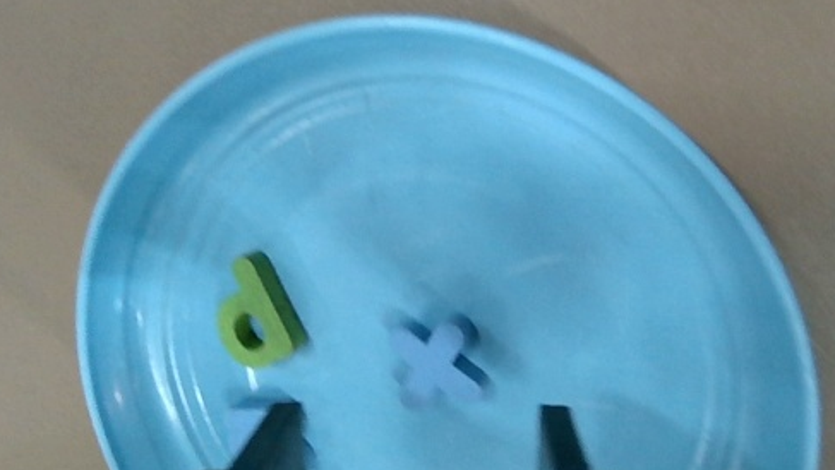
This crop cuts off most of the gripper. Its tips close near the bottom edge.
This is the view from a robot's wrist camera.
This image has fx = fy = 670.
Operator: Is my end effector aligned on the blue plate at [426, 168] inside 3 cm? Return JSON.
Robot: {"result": false}
